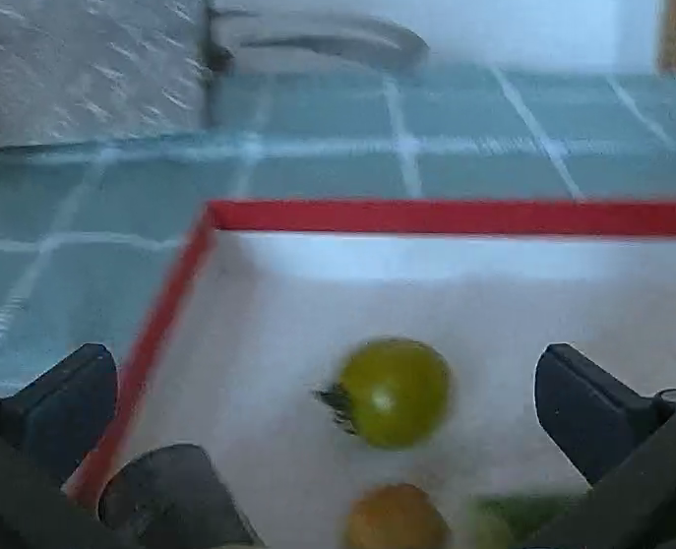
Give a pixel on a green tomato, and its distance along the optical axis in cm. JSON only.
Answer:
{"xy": [394, 390], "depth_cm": 21.0}

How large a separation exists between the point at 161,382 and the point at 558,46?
0.645 metres

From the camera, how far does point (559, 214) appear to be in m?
0.300

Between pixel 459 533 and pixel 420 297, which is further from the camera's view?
pixel 420 297

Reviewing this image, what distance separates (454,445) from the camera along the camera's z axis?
22.7 centimetres

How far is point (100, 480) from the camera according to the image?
18.2cm

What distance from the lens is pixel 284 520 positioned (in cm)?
20.0

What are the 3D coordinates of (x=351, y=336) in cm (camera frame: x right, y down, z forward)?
(0.5, 2.3, 27.5)

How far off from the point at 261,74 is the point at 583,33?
37.3cm

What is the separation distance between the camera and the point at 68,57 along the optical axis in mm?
416

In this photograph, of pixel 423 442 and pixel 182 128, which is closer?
pixel 423 442

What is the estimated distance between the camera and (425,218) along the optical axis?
303mm

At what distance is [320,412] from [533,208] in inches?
5.04

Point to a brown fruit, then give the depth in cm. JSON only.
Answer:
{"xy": [394, 522], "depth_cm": 17.1}

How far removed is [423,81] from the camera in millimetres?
551

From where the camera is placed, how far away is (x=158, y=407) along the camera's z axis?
9.02 inches

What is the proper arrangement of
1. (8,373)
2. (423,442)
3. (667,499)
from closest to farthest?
(667,499) < (423,442) < (8,373)

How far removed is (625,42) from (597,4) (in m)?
0.051

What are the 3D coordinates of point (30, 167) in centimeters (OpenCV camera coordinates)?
(-18.6, -6.1, 41.5)
